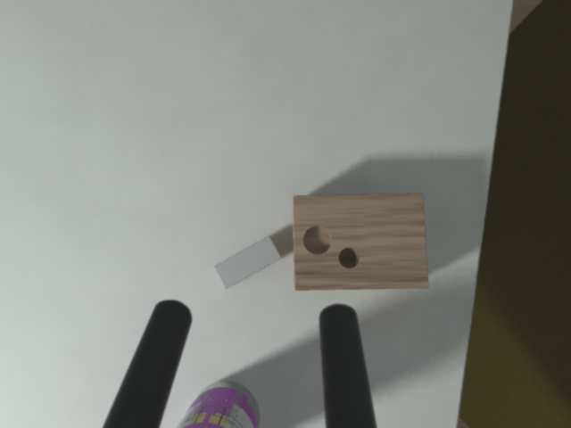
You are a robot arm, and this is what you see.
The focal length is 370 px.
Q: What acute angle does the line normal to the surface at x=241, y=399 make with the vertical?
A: about 90°
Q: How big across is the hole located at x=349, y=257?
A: about 1.6 centimetres
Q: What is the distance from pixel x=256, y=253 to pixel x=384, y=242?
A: about 10.5 centimetres
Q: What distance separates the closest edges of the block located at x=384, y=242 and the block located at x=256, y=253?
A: about 1.0 centimetres
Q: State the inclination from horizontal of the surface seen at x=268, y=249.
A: about 0°
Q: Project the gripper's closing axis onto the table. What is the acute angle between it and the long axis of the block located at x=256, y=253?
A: about 30°
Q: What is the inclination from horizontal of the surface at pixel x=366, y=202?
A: about 0°
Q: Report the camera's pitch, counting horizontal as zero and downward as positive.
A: about 84°
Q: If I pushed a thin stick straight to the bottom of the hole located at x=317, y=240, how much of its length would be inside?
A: about 0.8 centimetres
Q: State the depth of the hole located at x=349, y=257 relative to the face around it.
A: about 1.5 centimetres
